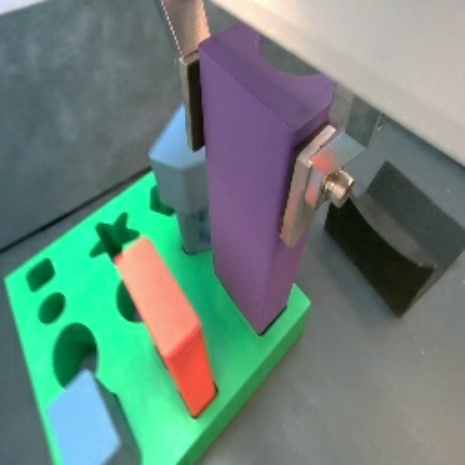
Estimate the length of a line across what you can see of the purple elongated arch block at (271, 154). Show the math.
Physical span: about 16.1 cm
Opposite edges: (266, 62), (282, 309)
Span in the image = sqrt((282 - 266)^2 + (309 - 62)^2) = 248 px
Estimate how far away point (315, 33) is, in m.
0.069
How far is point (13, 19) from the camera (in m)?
0.369
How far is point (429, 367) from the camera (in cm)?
28.5
